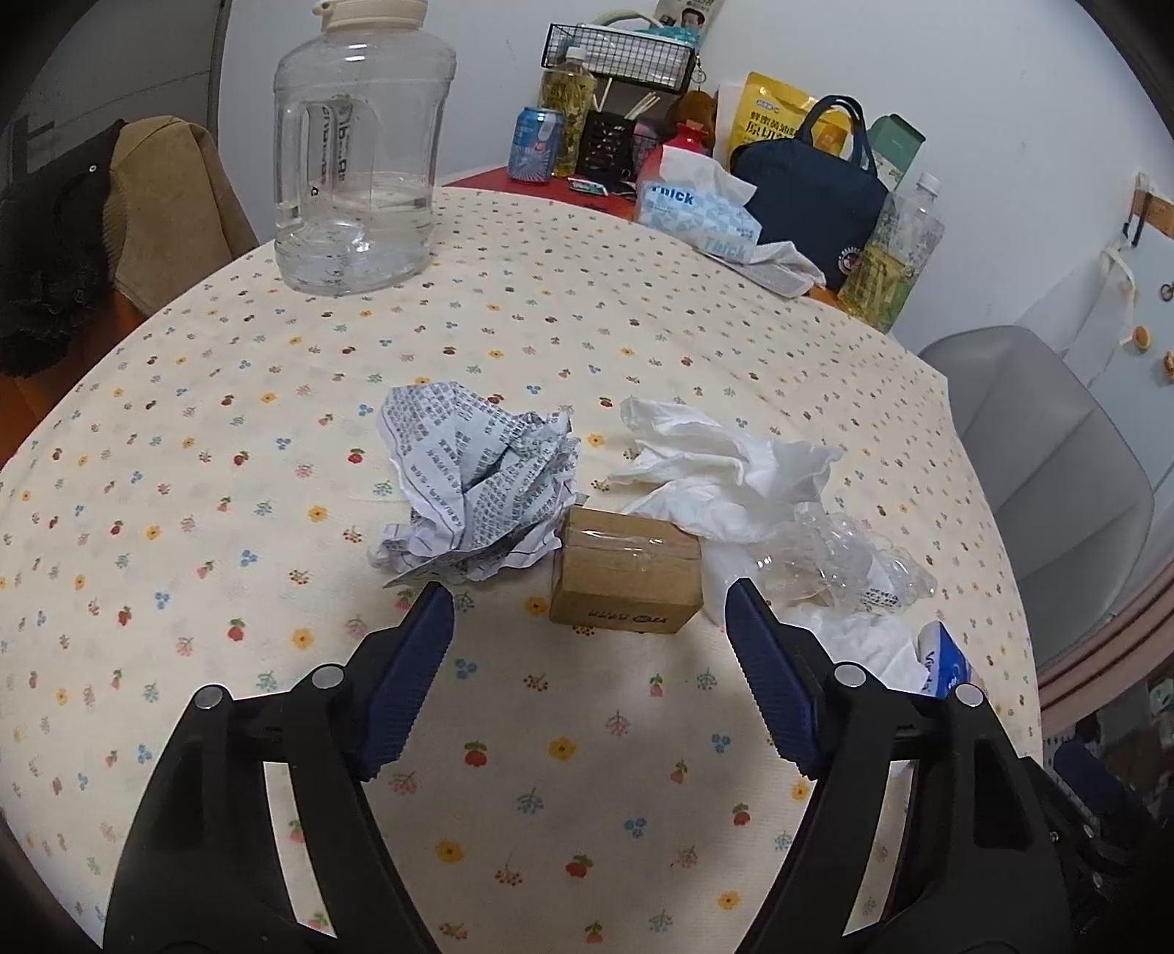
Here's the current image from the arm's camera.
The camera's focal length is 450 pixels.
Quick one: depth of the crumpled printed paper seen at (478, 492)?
about 12.3cm
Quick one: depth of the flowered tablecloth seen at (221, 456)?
about 15.2cm
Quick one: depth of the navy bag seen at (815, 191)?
about 46.1cm
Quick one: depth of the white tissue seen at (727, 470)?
about 15.8cm
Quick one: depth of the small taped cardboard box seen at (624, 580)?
about 13.5cm
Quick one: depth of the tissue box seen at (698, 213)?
about 43.2cm
